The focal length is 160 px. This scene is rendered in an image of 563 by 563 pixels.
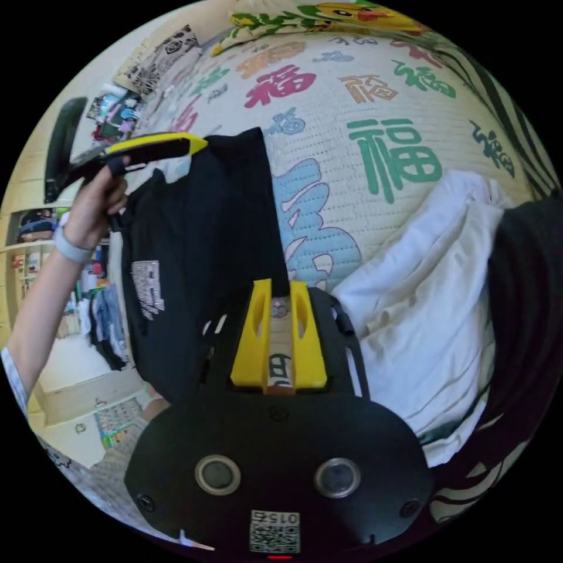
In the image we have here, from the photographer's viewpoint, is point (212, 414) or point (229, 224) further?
point (229, 224)

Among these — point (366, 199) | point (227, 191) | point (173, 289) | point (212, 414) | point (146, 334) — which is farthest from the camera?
point (146, 334)

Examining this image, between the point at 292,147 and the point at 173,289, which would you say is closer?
the point at 292,147

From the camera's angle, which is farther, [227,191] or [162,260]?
[162,260]

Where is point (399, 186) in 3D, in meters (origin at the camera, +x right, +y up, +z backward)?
(0.134, 0.114, -0.139)

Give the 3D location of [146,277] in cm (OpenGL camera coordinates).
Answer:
(-37.9, 2.3, -37.0)

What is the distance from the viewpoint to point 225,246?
0.23m

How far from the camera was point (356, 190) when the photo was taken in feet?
0.52

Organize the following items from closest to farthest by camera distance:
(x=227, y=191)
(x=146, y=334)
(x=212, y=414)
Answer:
1. (x=212, y=414)
2. (x=227, y=191)
3. (x=146, y=334)

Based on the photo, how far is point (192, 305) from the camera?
279mm

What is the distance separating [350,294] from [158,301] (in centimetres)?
42.7

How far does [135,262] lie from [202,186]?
0.40 meters

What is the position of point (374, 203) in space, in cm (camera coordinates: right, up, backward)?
(10.3, 9.2, -15.4)

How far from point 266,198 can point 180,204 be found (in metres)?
0.20

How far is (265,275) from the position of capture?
210mm

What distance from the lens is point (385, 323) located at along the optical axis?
0.10m

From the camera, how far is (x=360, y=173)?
0.15 m

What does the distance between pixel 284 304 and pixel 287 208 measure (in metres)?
0.12

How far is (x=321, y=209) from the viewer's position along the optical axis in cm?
17.8

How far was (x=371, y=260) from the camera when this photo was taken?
0.13 m

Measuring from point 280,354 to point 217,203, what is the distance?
0.798ft

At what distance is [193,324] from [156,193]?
1.149ft

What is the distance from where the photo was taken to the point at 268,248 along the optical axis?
0.671 feet
